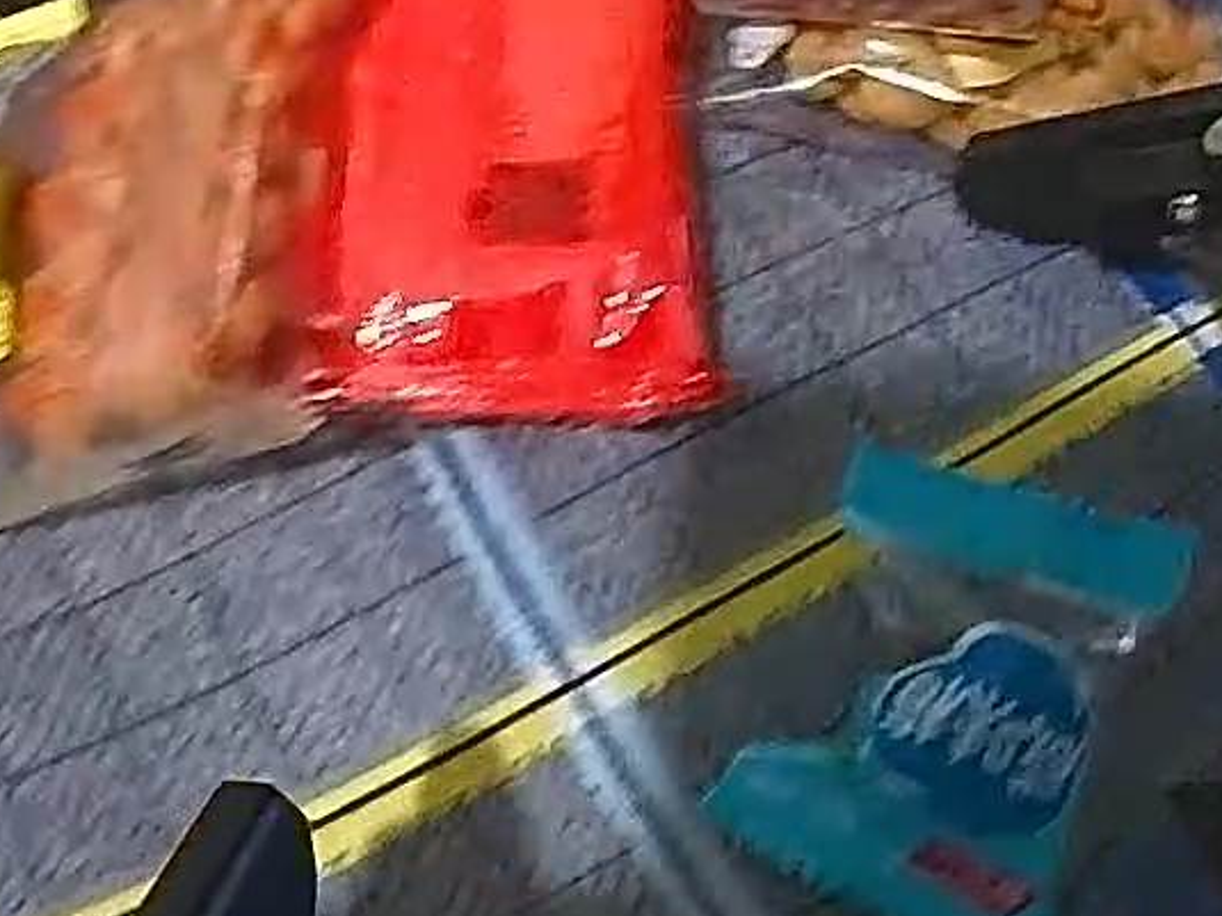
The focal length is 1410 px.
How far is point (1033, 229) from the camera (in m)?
0.196
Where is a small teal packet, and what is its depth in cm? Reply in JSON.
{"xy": [1019, 601], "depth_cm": 15.7}
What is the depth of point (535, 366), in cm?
17.1
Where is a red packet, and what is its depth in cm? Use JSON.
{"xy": [510, 240], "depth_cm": 17.6}
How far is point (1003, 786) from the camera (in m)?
0.143
